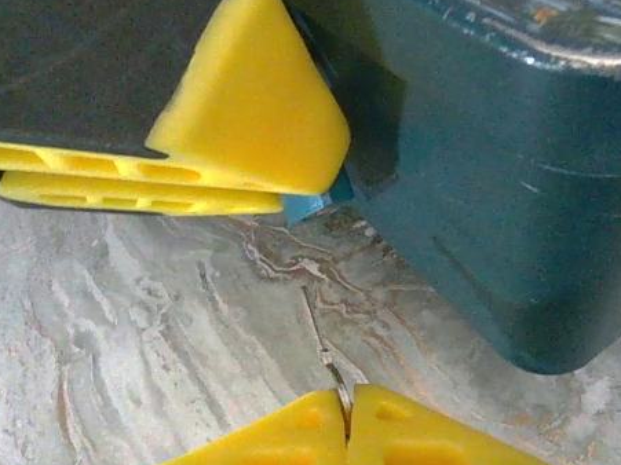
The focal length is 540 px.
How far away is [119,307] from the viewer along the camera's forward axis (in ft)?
0.59

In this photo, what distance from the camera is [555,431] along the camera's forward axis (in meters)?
0.13

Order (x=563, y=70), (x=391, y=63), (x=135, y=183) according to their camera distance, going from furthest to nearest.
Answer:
(x=135, y=183)
(x=391, y=63)
(x=563, y=70)

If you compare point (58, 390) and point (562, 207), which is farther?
point (58, 390)

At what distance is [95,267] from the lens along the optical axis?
19.3 centimetres

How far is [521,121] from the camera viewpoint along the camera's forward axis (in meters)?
0.06

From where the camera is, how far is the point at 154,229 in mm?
194

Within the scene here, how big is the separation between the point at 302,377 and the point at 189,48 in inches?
3.97

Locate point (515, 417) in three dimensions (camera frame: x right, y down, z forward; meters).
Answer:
(0.051, 0.046, 0.132)

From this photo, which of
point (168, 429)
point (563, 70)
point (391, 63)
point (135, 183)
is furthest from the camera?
point (168, 429)

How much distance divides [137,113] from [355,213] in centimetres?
10.6

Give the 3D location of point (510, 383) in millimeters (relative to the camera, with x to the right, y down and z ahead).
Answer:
(51, 39, 136)

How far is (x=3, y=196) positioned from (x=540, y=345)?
0.384 feet

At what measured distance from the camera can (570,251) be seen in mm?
79

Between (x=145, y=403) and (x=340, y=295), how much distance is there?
0.07 metres

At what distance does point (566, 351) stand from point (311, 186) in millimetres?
61

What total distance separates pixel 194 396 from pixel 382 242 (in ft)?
0.23

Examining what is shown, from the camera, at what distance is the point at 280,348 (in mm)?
158

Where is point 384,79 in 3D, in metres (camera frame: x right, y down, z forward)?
(0.013, -0.027, 0.094)

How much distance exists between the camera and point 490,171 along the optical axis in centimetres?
7.9

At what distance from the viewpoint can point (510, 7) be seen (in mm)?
62

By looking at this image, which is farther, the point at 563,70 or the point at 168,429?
the point at 168,429

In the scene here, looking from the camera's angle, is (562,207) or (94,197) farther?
(94,197)
